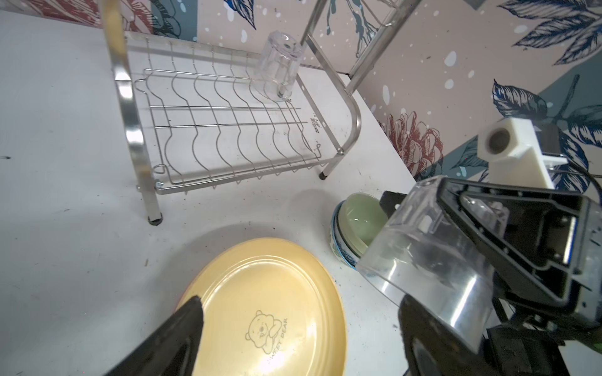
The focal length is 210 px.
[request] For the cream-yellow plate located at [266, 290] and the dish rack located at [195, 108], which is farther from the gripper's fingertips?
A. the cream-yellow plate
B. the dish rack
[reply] B
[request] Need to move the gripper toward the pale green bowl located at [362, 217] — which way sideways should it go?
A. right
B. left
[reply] A
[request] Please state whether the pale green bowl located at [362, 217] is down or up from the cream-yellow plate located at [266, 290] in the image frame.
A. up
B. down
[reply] A
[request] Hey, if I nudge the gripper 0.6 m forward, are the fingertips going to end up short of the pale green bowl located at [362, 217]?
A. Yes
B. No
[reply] B
